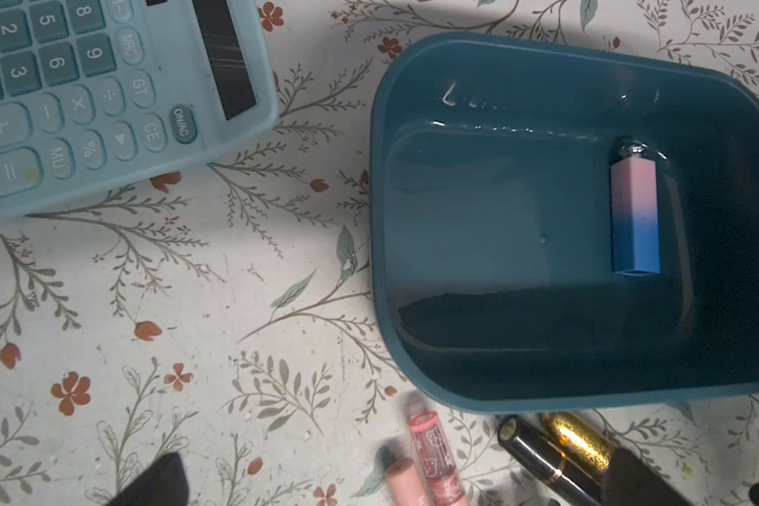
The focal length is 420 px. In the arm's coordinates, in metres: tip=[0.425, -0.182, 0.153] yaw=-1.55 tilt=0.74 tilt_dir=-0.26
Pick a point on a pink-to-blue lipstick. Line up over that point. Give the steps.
Pink-to-blue lipstick: pixel (633, 174)
Going straight down, the gripper lands at: (328, 398)
Offset right in the image ≈ 0.181 m
Offset up in the image ≈ 0.121 m
Image right, in the arm's axes = (cos(yaw), sin(yaw)) = (cos(-1.55), sin(-1.55)) = (0.021, -1.000)
Image up, in the arm's axes = (-sin(yaw), cos(yaw)) = (1.000, 0.021)
Move = offset right × image right + offset up × image up = 0.181 × (0.021, -1.000) + 0.121 × (1.000, 0.021) = (0.125, -0.178) m
New position = tip + move = (0.425, -0.182) + (0.125, -0.178) = (0.550, -0.360) m
Length of the move = √(0.125² + (-0.178)²) = 0.218 m
Lined up before the move (within 0.02 m)? 0.218 ≥ 0.02, so no
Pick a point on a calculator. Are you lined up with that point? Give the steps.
Calculator: pixel (105, 61)
Going straight down, the gripper lands at: (328, 398)
Offset right in the image ≈ -0.115 m
Offset up in the image ≈ 0.149 m
Image right, in the arm's axes = (cos(yaw), sin(yaw)) = (cos(-1.55), sin(-1.55)) = (0.021, -1.000)
Image up, in the arm's axes = (-sin(yaw), cos(yaw)) = (1.000, 0.021)
Move = offset right × image right + offset up × image up = -0.115 × (0.021, -1.000) + 0.149 × (1.000, 0.021) = (0.147, 0.118) m
New position = tip + move = (0.425, -0.182) + (0.147, 0.118) = (0.572, -0.064) m
Length of the move = √(0.147² + 0.118²) = 0.189 m
Lined up (within 0.02 m)? 0.189 ≥ 0.02, so no
